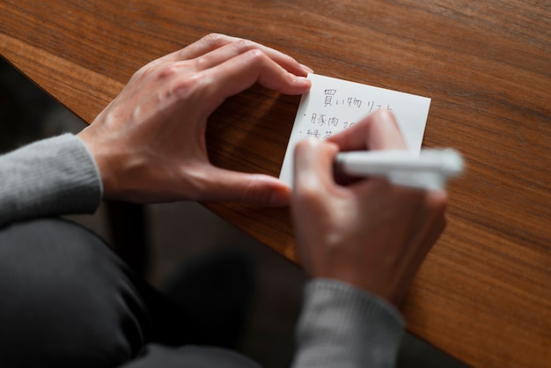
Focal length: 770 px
### Sanity check: how long is the white paper note at (351, 109) really?
A) 7.6 in B) 3.7 in
B) 3.7 in

### Which of the white pen at (403, 165) and the white paper note at (351, 109) is at the front, depth-wise?
A) the white paper note B) the white pen
B) the white pen

